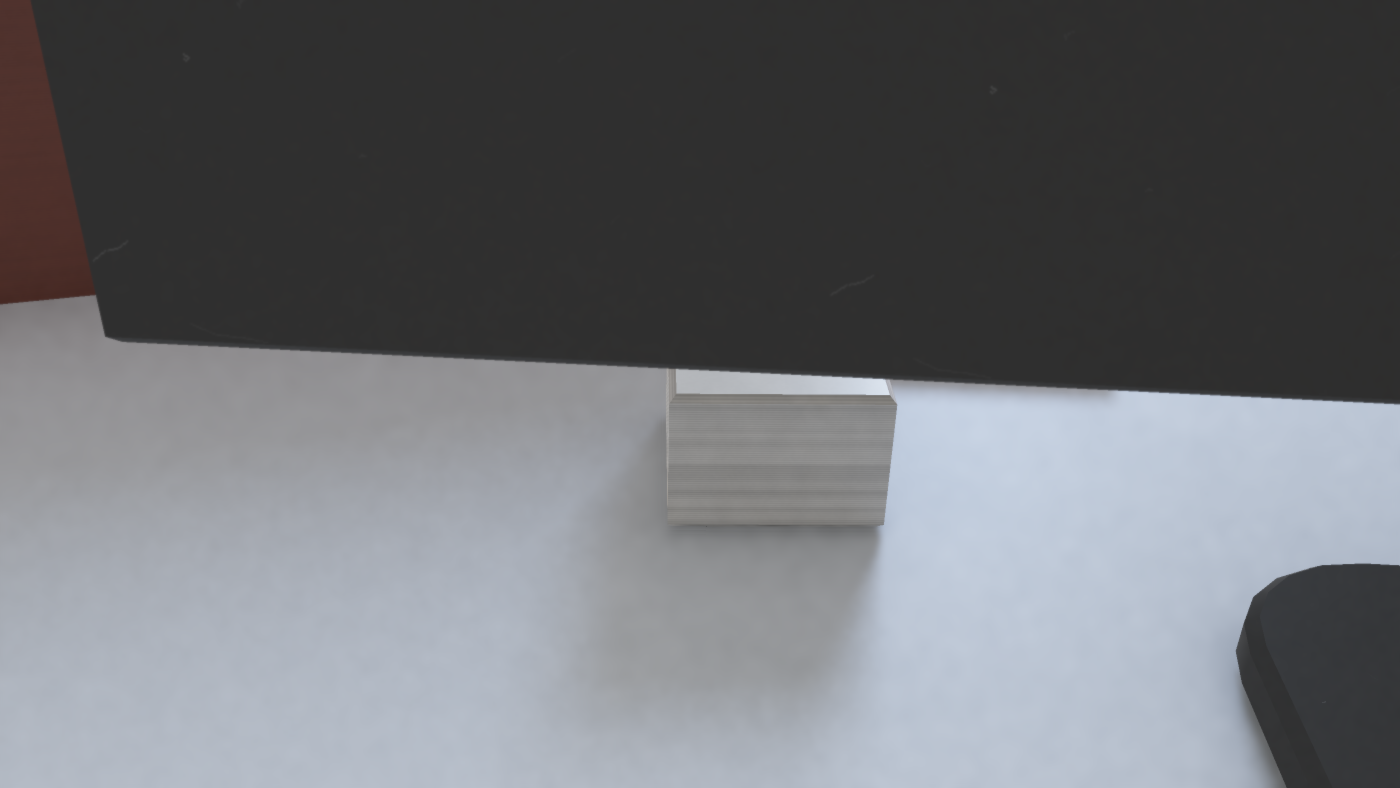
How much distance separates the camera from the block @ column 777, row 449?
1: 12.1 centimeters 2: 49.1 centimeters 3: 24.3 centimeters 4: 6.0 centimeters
3
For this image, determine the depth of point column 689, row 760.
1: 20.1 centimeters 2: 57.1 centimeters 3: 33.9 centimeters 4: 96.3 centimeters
1
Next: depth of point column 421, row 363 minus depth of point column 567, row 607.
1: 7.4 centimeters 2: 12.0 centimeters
1
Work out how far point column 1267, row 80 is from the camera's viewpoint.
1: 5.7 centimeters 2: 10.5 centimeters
2
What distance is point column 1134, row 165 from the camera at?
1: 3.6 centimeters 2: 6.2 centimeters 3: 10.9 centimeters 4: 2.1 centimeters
3
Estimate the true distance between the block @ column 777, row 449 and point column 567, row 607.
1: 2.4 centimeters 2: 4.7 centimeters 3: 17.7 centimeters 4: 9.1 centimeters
2
